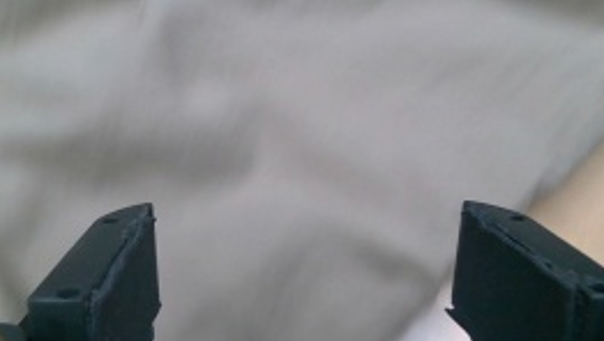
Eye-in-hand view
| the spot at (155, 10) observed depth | 0.25 meters. |
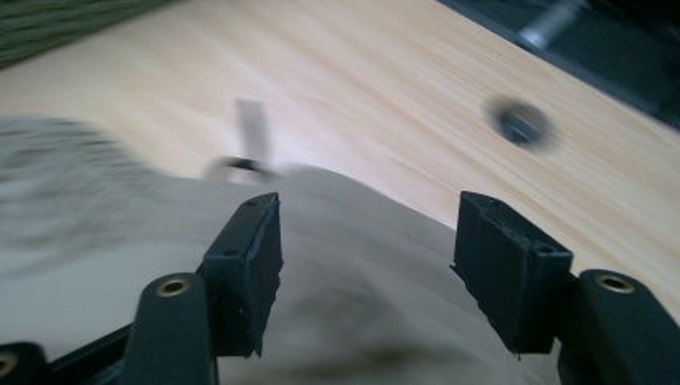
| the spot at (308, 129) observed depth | 0.24 meters. |
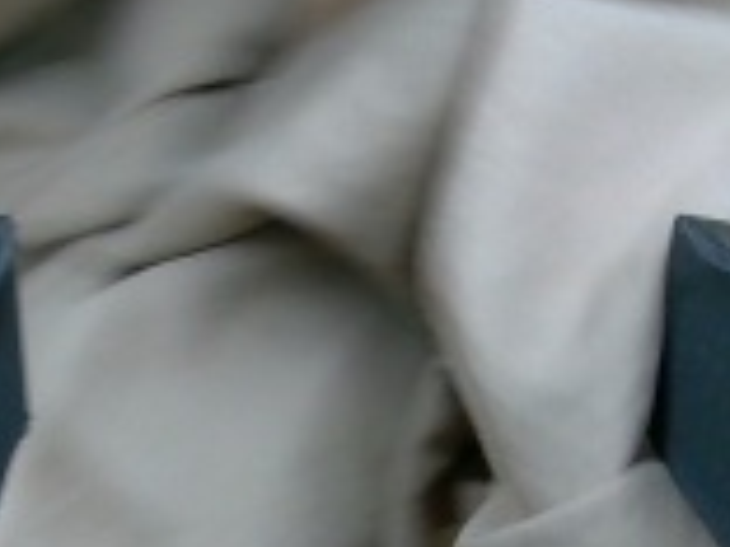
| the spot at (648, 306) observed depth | 0.12 meters. |
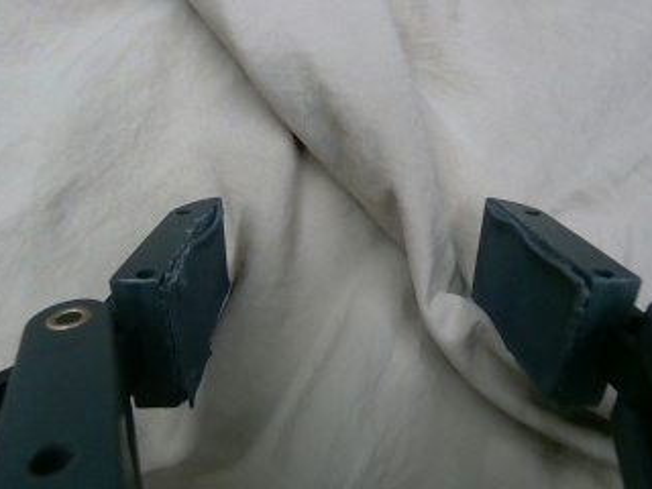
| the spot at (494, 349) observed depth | 0.12 meters. |
